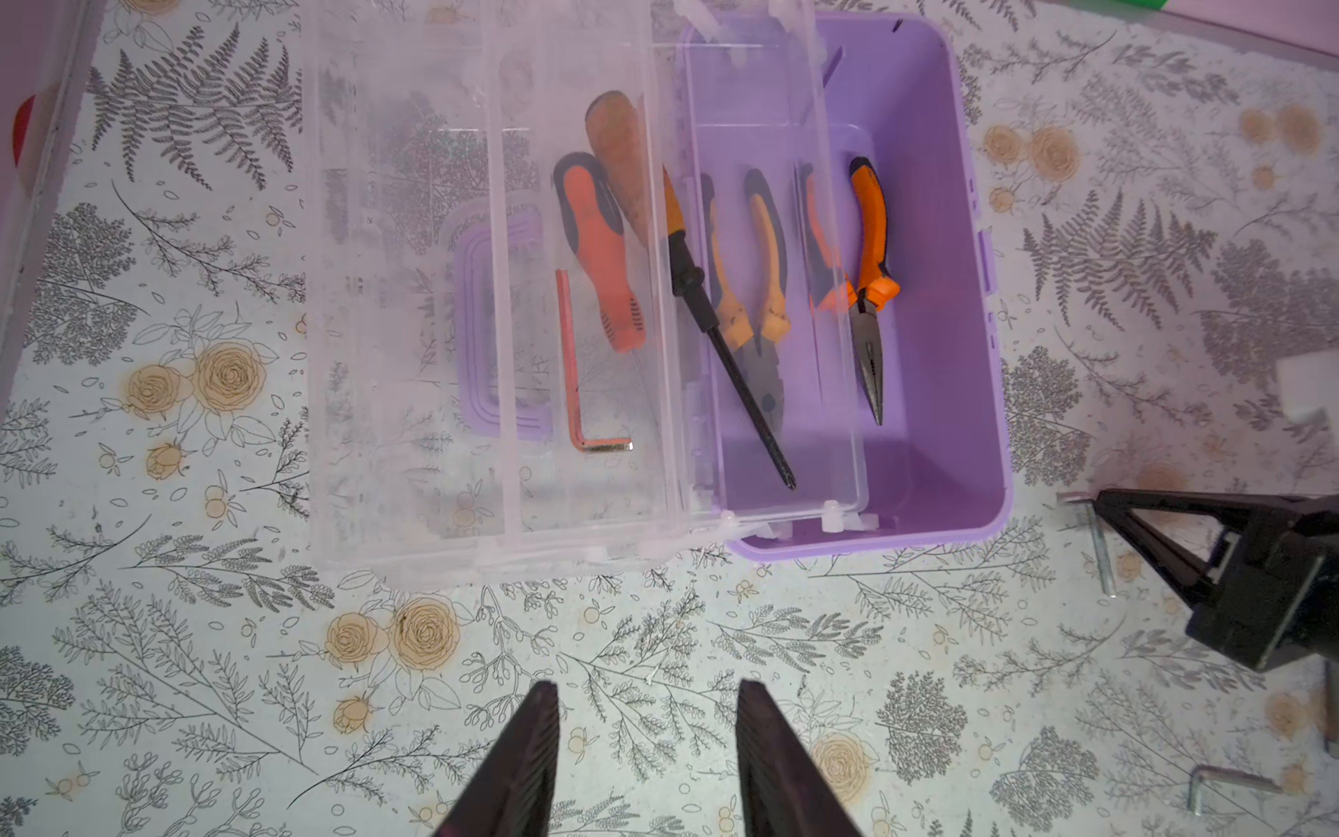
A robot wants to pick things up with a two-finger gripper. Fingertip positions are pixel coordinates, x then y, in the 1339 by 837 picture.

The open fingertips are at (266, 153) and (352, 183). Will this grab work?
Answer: No

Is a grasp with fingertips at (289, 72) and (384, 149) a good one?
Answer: Yes

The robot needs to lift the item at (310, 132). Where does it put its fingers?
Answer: [[280, 115], [375, 135]]

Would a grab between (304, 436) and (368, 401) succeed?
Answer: Yes

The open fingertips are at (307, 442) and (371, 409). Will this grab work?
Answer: Yes

